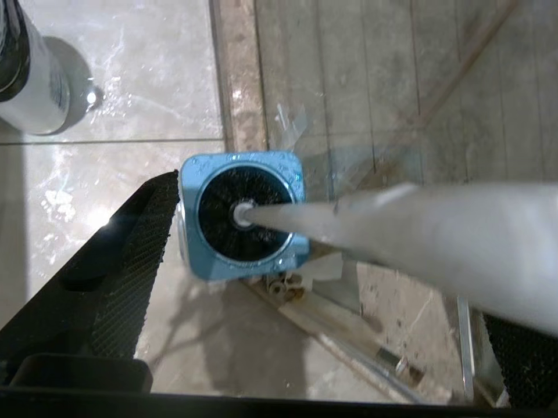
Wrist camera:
Query: Which is closer to the camera if you compare the surface at (7, 265) and the holder at (196, 250)?
Result: holder at (196, 250)
Query: Where along the depth axis is the white cleaner bottle at (22, 82), counting from the camera? (Unit: cm)
Result: 28.6
Query: How far from the holder at (196, 250) is the surface at (394, 18)? (Unit: cm)
Result: 44.3
Query: Looking from the camera, how much further away is the surface at (102, 78) than the surface at (38, 110)? (Unit: cm)
Result: 8.7
Query: Work out how much farther the surface at (520, 32) lies from the camera than the surface at (81, 86) does. (Unit: cm)
Result: 17.0
Query: I'm checking: the surface at (295, 191) further than 18 cm from the camera? (Y/N)
Result: Y.
Query: I'm checking: the surface at (394, 18) further than 110 cm from the camera? (Y/N)
Result: N.
